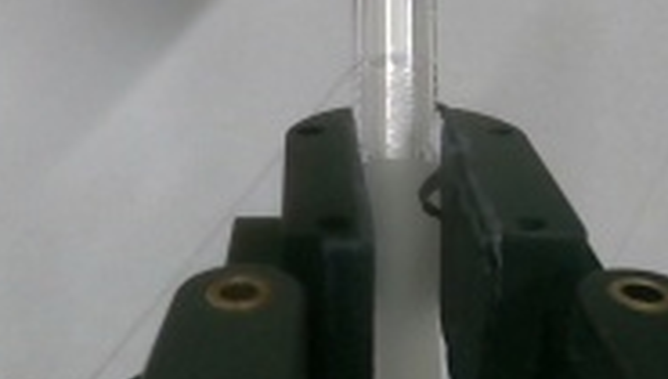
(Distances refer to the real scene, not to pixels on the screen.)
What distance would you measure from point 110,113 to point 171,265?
0.174ft

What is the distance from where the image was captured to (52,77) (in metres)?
0.232

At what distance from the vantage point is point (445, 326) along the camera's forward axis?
10.2 centimetres

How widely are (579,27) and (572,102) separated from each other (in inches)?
1.19

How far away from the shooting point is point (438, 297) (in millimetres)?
106

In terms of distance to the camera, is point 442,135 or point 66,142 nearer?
point 442,135

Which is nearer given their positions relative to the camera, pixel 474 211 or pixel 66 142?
pixel 474 211

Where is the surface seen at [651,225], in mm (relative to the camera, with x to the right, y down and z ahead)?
(85, 10, 207)

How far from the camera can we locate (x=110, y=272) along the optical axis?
0.199 meters

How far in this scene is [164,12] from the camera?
246 millimetres

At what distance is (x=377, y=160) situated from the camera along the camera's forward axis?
10.7cm

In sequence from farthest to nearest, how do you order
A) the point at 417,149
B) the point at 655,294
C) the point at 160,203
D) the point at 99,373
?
1. the point at 160,203
2. the point at 99,373
3. the point at 417,149
4. the point at 655,294

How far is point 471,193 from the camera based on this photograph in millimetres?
94

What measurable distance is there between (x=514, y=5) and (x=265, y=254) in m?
0.180

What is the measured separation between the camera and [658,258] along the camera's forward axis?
0.662 ft

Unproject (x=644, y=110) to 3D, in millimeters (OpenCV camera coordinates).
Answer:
(90, -23, 227)

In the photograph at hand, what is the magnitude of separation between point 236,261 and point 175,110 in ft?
0.462

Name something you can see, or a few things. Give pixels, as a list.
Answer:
- clear pen (395, 160)
